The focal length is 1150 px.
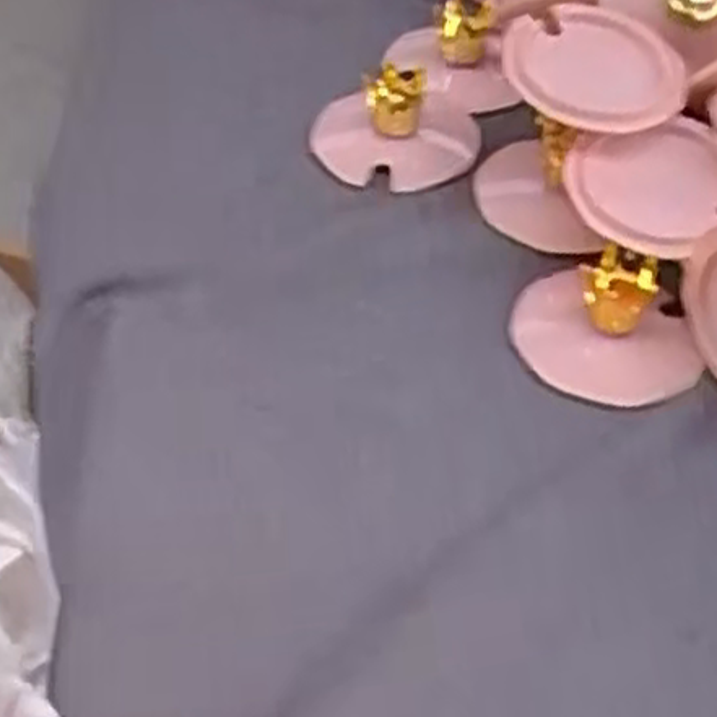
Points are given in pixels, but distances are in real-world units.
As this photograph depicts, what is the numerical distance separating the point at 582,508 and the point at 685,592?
44 millimetres

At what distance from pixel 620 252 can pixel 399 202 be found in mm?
107

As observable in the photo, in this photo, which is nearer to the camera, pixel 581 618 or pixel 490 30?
pixel 581 618

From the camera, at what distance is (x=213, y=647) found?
367 mm

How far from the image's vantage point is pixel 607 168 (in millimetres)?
482

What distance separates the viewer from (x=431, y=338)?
485 mm

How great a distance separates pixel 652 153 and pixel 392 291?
123 millimetres

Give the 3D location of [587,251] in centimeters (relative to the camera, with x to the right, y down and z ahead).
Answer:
(10.1, -4.7, 50.6)

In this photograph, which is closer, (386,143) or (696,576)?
(696,576)

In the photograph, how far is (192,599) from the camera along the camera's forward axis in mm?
388

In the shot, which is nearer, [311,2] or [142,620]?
[142,620]

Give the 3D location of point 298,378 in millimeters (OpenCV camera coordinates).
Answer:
(-25, 8, 476)

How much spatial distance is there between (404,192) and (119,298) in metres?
0.14

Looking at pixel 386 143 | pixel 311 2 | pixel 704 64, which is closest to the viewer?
pixel 704 64

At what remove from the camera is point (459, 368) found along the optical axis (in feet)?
1.54

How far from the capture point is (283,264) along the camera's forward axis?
19.38 inches

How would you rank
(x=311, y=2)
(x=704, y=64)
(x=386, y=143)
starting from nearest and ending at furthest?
(x=704, y=64), (x=386, y=143), (x=311, y=2)

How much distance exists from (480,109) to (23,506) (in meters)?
0.33

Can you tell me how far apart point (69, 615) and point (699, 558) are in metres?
0.21

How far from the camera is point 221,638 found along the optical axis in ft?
1.22

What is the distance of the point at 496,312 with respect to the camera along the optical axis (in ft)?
1.59

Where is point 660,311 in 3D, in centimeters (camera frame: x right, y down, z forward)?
(12.4, -1.9, 47.3)

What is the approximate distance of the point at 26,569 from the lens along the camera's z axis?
649 millimetres
